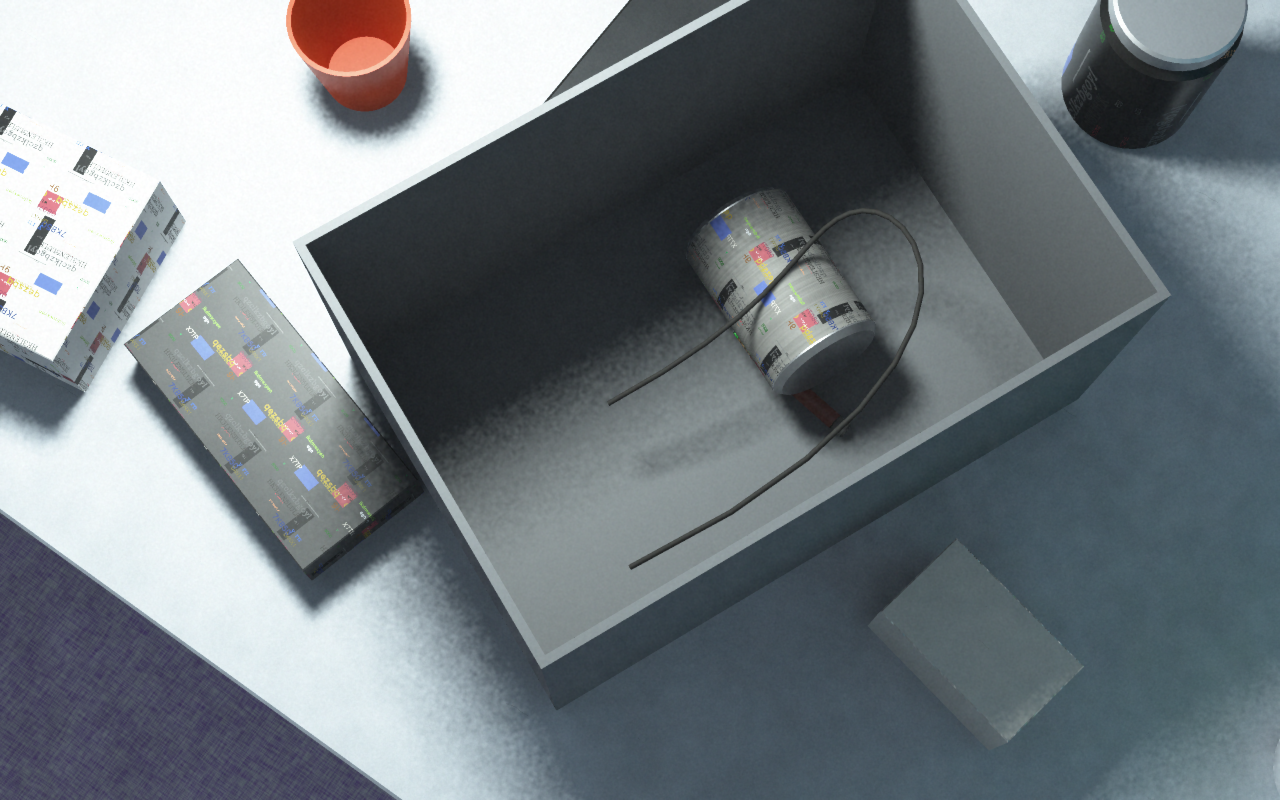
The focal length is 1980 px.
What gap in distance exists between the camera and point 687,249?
47.88 inches

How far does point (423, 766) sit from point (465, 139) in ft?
1.319

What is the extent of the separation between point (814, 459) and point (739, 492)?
2.03 inches

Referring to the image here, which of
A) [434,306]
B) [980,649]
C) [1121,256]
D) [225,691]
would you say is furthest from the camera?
[225,691]

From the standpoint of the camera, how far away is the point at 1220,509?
48.33 inches

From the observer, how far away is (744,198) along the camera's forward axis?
1195 millimetres

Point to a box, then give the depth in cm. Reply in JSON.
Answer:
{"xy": [975, 646], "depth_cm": 114.2}

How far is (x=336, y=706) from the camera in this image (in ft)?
3.918

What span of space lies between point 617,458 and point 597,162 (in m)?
0.188

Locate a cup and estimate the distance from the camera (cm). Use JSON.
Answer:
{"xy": [354, 47], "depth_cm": 129.6}

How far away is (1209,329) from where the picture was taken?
125.6 centimetres

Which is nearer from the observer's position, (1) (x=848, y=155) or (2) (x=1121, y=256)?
(2) (x=1121, y=256)

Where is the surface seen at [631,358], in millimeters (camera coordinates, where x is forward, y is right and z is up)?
(1246, -5, 26)

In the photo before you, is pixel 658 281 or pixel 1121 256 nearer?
pixel 1121 256

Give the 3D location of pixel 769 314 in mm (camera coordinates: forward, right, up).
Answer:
(1177, 77, 51)

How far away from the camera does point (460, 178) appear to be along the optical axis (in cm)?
107.1

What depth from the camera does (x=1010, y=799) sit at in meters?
1.183

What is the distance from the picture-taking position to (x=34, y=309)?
117.6 cm

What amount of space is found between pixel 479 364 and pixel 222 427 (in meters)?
0.164
